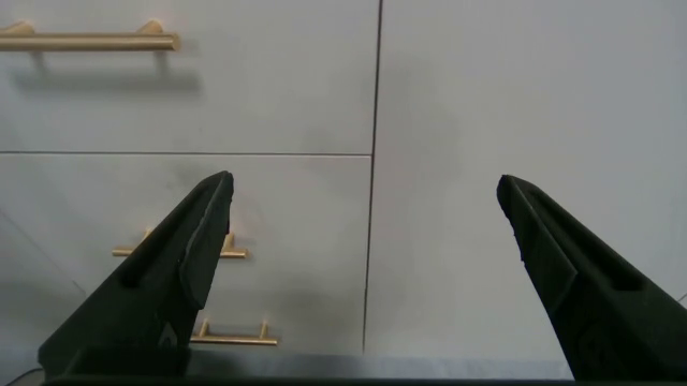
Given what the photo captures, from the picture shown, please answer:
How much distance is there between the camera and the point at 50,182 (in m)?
0.299

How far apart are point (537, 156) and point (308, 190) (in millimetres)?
180

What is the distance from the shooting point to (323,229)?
1.097 ft

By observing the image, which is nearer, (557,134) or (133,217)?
(557,134)

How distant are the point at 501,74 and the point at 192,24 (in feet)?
0.612

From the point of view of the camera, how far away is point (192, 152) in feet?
0.888

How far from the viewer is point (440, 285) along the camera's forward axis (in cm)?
40.8

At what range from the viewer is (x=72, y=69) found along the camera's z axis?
22.3cm

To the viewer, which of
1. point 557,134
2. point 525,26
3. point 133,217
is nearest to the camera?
point 525,26

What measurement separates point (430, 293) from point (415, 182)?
0.191 meters

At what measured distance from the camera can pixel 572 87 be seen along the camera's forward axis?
0.731 ft

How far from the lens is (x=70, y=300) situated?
1.509 feet

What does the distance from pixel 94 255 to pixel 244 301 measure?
0.173 meters

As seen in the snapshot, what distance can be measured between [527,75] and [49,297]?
591 mm

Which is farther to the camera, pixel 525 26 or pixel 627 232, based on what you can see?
pixel 627 232

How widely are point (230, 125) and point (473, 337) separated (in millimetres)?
458

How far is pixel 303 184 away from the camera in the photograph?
0.292m

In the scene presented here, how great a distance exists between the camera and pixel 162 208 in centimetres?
31.9

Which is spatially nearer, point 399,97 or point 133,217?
point 399,97

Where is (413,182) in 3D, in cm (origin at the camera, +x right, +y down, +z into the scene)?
(5.8, -0.7, 28.8)

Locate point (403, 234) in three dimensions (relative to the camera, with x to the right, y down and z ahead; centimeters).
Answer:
(5.8, 4.1, 33.8)

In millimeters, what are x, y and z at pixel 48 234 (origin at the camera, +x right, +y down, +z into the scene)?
(-295, 43, 352)

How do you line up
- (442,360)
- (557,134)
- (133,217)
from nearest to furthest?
(557,134)
(133,217)
(442,360)
